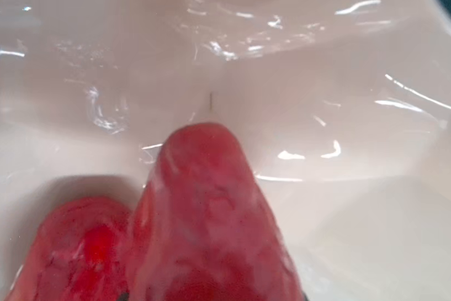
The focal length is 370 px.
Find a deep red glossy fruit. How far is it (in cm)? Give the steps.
Position in the image: (215, 289)
Edges: (128, 286), (299, 283)
Size in pixels = sqrt((299 - 128)^2 + (286 - 283)^2) = 171 px
Actual size ≈ 3.7 cm
Distance = focal length * actual size / size in pixels = 370 * 3.7 / 171 = 8.0 cm
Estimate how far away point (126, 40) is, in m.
0.10
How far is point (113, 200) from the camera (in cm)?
12.7
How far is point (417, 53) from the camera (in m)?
0.10
